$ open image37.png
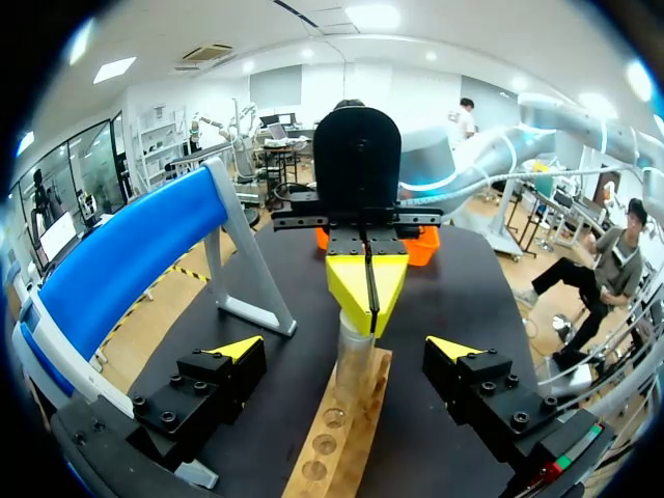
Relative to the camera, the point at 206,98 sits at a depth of 3.271 m.
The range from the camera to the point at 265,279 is 0.280 m.
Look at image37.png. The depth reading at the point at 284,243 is 0.545 m.
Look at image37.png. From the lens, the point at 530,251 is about 1.991 m away.
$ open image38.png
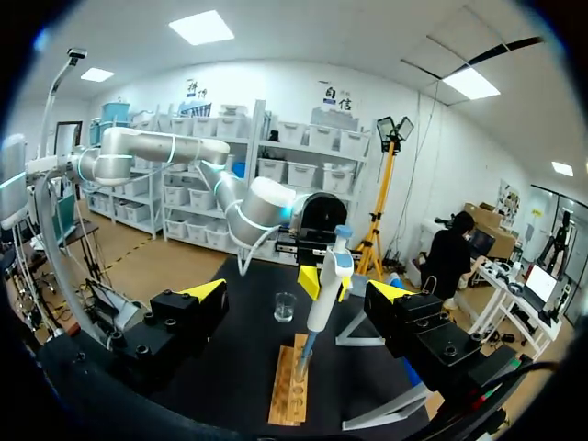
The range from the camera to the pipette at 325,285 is 0.199 m.
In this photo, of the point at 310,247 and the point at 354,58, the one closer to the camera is the point at 310,247.
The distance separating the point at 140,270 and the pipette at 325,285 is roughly 2.228 m.
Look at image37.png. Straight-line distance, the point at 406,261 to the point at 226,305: 0.357 m.
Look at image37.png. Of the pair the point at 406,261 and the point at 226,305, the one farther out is the point at 226,305.
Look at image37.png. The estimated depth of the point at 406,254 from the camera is 0.126 m.
